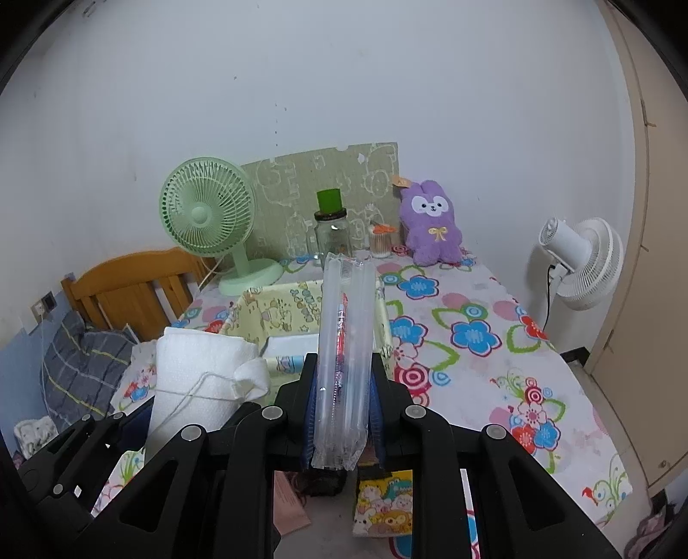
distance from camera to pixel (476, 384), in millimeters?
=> 288 mm.
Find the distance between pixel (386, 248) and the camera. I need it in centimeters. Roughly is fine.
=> 65 cm.
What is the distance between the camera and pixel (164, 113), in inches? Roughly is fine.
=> 20 in.
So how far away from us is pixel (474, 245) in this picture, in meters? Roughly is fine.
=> 0.71 m.
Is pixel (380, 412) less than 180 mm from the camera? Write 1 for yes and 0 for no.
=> 1
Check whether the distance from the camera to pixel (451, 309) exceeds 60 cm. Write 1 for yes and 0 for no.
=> 0
